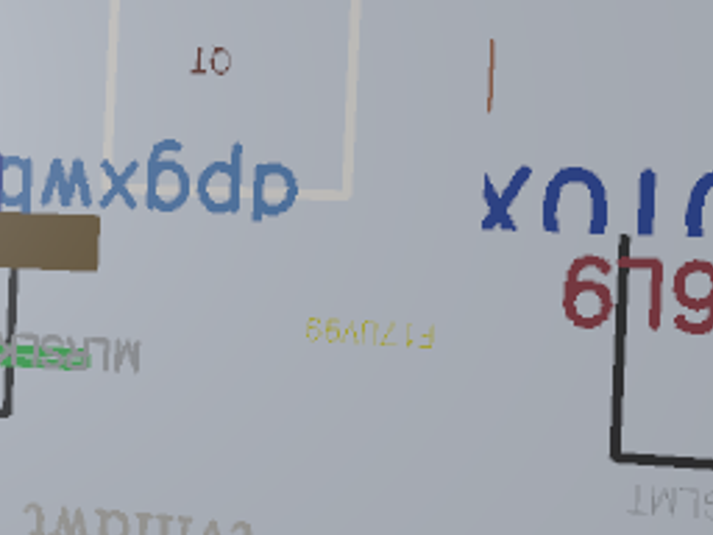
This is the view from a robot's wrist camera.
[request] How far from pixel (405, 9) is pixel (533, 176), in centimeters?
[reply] It's about 4.4 cm.
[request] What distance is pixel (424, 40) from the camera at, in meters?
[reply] Maybe 0.253 m.
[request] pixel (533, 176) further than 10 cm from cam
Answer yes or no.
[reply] Yes
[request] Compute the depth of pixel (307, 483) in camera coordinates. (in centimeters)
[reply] Its depth is about 25.8 cm.
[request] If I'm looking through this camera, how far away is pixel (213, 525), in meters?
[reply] It's about 0.263 m away.
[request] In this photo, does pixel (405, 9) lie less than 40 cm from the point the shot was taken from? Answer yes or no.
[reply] Yes
